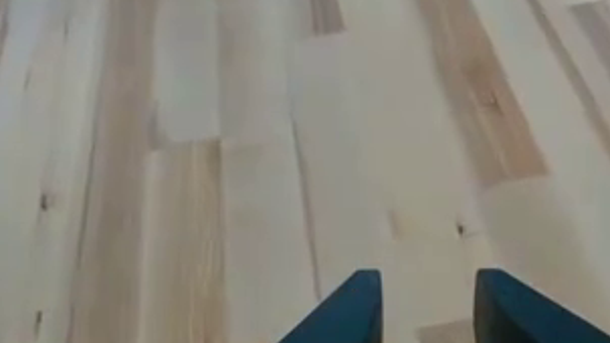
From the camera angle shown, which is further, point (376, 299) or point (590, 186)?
point (590, 186)

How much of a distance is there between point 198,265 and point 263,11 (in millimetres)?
214

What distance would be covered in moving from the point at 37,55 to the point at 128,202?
0.555 ft

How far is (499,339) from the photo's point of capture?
3.44 inches

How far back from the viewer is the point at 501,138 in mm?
364

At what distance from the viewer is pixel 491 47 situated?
16.33 inches

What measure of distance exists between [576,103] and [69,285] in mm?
297

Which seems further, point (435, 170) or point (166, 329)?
point (435, 170)

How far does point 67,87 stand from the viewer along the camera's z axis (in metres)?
0.452

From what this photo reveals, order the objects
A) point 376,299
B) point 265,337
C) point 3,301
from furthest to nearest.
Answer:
1. point 3,301
2. point 265,337
3. point 376,299

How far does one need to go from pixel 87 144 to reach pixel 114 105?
0.113 feet

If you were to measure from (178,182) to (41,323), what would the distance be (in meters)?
0.102

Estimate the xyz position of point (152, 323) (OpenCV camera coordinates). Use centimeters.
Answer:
(-7.3, 7.4, 32.2)

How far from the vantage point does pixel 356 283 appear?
98mm

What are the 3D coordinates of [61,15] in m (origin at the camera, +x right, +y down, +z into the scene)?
(-0.180, -0.117, 0.512)

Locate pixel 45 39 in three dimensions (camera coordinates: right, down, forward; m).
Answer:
(-0.185, -0.095, 0.493)

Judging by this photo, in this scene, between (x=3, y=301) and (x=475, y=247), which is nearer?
(x=475, y=247)

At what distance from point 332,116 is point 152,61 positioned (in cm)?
13.9

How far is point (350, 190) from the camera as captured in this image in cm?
35.6

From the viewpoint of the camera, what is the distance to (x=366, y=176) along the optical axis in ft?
1.183

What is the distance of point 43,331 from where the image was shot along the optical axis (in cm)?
33.0

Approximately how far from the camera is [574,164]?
343 millimetres

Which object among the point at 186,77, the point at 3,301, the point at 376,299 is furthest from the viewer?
the point at 186,77
